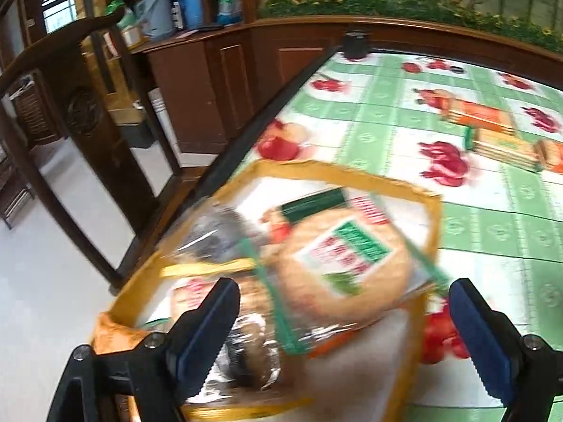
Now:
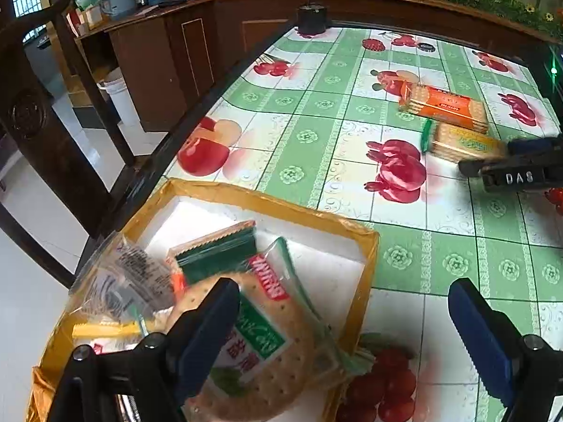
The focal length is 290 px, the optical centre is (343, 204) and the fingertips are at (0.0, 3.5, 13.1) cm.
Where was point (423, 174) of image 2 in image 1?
[465, 166]
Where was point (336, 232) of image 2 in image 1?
[406, 197]
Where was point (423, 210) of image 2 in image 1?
[469, 192]
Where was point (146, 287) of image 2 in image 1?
[245, 233]
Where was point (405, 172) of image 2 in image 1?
[451, 165]
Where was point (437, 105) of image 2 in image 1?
[473, 114]
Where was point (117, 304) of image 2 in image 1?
[219, 245]
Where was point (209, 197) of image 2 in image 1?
[293, 174]
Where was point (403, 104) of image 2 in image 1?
[444, 115]
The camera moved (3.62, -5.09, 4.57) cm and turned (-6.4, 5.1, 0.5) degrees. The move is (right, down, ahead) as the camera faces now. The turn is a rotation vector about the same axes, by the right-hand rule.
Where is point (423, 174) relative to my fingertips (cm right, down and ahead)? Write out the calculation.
In image 1: (465, 166)
Lens distortion: small
Corrected for the turn = (465, 166) rotated by (6.4, -5.1, -0.5) degrees = (437, 133)
Shift in y = 133 - 174 = -41 px
Pixels from centre = 133 - 204 = -71 px
Depth = (focal length × move down - pixels from centre × move ahead) / shift = (290 × (-5.09) - (-71) × 4.57) / (-41) = (-1476.1 - (-324.47)) / (-41) = -1151.63 / (-41) = 28.1 cm
Right of the camera ≈ 8.0 cm
Down from the camera ≈ -3.1 cm
Offset = (right, down, depth) - fingertips = (8.0, -3.1, 28.1) - (0.0, 3.5, 13.1) = (8.0, -6.6, 15.0) cm
Between the fingers? no
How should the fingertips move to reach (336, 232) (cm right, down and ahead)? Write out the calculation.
In image 1: (406, 197)
Lens distortion: small
Corrected for the turn = (406, 197) rotated by (6.4, -5.1, -0.5) degrees = (380, 164)
Shift in y = 164 - 232 = -68 px
Pixels from centre = 164 - 204 = -40 px
Depth = (focal length × move down - pixels from centre × move ahead) / shift = (290 × (-5.09) - (-40) × 4.57) / (-68) = (-1476.1 - (-182.8)) / (-68) = -1293.3 / (-68) = 19.0 cm
Right of the camera = (x - centre x) × depth / focal length = (336 - 343) × 19.0 / 290 = -0.5 cm
Down from the camera = (y - centre y) × depth / focal length = (232 - 204) × 19.0 / 290 = 1.8 cm
Offset = (right, down, depth) - fingertips = (-0.5, 1.8, 19.0) - (0.0, 3.5, 13.1) = (-0.5, -1.7, 5.9) cm
Between the fingers? no
